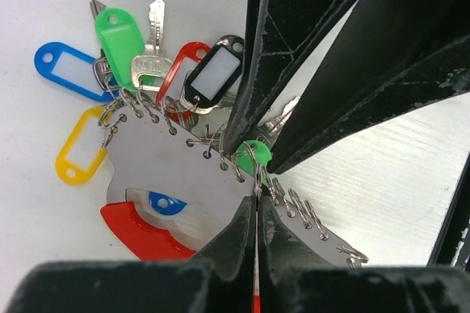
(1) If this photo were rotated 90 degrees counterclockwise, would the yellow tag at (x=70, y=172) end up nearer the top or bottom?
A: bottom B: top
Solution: A: bottom
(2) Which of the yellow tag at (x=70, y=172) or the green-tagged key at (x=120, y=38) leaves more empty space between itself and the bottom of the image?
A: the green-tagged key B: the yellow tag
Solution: A: the green-tagged key
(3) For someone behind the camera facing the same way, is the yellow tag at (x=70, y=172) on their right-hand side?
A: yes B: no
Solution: B: no
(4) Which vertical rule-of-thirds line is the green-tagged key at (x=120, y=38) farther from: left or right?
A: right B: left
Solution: A: right
